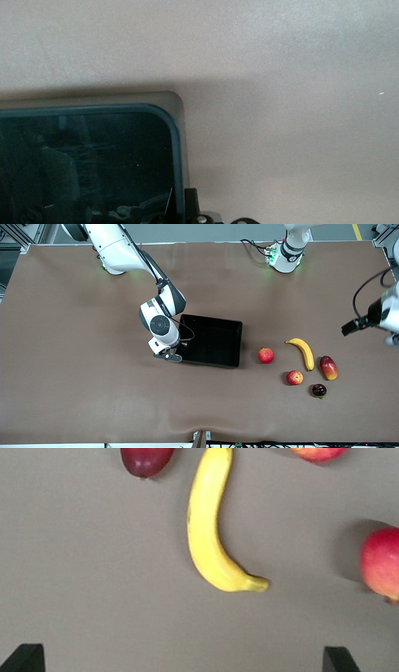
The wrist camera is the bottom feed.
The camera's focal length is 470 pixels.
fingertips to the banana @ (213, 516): 39.0 cm
